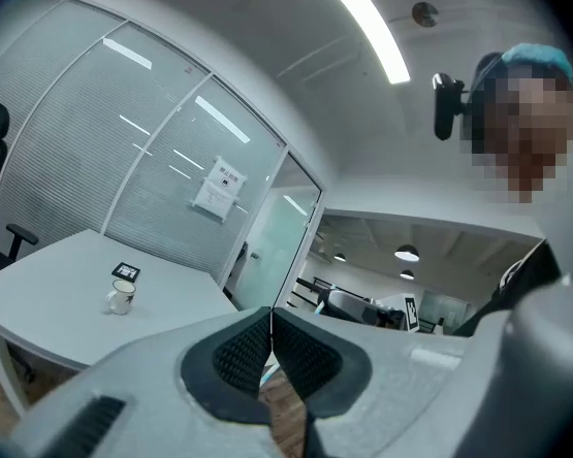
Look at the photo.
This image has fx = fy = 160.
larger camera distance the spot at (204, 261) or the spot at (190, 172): the spot at (204, 261)
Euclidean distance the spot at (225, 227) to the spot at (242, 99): 1.29 metres
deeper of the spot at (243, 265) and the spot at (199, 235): the spot at (243, 265)
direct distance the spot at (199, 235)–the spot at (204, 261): 0.25 metres
